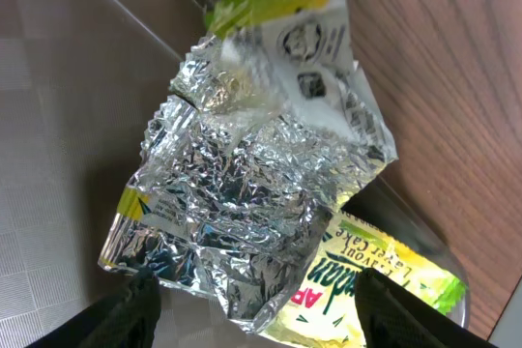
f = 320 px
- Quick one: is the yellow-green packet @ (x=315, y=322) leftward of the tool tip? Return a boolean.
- False
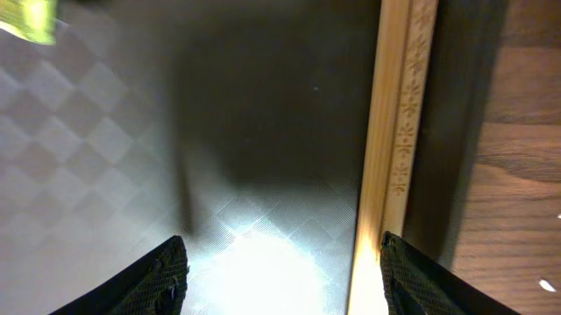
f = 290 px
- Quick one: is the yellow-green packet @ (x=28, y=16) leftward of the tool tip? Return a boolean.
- True
